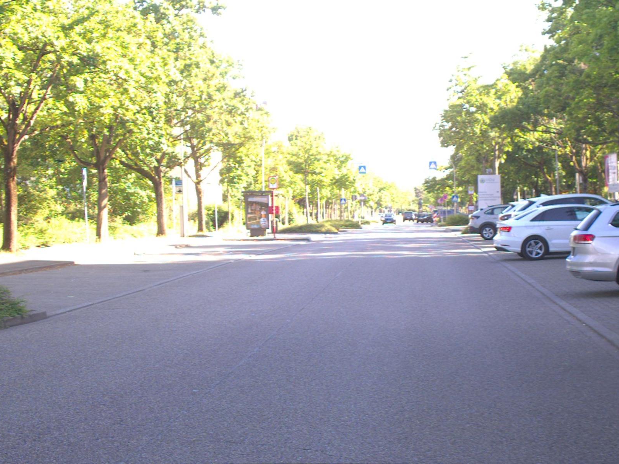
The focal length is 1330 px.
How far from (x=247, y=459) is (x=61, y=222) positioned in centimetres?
4979

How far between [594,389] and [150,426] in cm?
386

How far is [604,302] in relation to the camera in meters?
19.8

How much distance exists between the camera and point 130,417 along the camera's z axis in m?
9.71

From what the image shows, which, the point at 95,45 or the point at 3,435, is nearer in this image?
the point at 3,435

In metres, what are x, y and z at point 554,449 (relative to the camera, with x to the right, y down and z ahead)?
(1.55, 1.37, 8.44)

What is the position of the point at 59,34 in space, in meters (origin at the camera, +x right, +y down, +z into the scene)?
(-6.63, -5.21, 35.14)

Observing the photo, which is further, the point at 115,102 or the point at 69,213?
the point at 69,213

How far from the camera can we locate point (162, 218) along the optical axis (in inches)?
3055

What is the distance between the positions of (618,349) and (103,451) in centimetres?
716

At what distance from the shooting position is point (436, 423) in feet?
30.8

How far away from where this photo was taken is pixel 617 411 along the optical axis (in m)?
9.92

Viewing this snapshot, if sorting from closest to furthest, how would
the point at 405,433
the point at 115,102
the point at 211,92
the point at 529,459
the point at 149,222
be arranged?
the point at 529,459 → the point at 405,433 → the point at 115,102 → the point at 211,92 → the point at 149,222

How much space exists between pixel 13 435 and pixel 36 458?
3.10 feet

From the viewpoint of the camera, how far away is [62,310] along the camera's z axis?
20363 millimetres

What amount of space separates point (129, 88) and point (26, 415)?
34.6 m

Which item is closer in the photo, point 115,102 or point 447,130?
point 115,102

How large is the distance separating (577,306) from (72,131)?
1122 inches

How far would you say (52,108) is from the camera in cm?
3985

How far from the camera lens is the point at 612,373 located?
1198 centimetres

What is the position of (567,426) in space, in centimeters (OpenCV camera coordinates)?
(179, 134, 923)

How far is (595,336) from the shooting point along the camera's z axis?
50.5ft

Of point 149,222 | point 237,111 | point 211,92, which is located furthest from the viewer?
point 149,222
